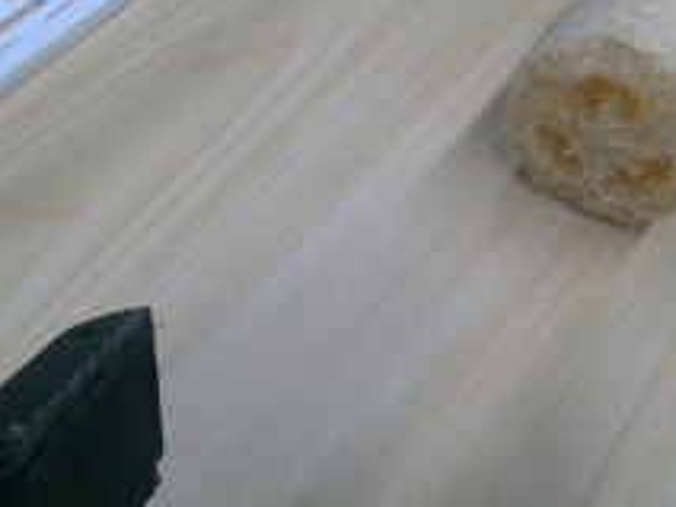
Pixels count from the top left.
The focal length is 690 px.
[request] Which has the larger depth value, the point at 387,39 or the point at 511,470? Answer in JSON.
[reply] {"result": "point at 387,39"}
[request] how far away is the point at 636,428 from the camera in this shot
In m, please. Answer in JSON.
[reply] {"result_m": 0.139}
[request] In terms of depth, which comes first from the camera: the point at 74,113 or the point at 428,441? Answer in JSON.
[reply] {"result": "point at 428,441"}
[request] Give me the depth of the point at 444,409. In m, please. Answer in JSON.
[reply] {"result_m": 0.142}
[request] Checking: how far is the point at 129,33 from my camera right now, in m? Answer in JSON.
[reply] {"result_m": 0.209}
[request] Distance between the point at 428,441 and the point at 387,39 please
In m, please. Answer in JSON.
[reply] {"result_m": 0.121}
